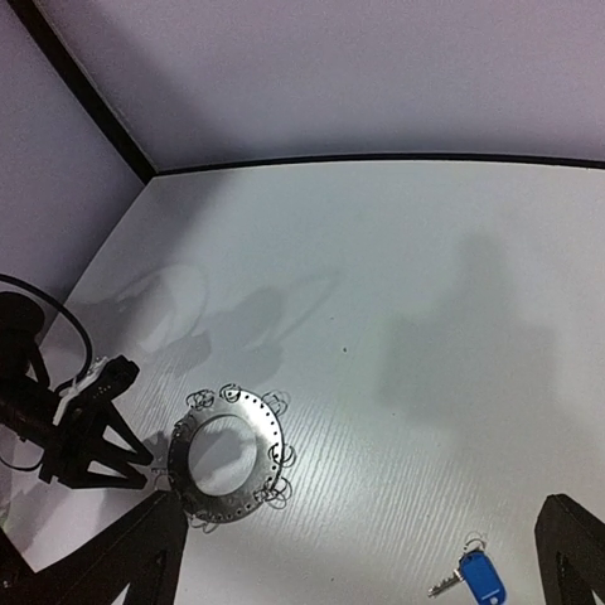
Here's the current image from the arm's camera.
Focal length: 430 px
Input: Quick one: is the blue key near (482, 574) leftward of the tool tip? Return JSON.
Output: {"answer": false}
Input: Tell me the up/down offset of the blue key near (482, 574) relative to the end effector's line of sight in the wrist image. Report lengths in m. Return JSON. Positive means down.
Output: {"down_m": 0.209}
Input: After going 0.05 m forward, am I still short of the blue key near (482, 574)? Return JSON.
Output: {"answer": true}
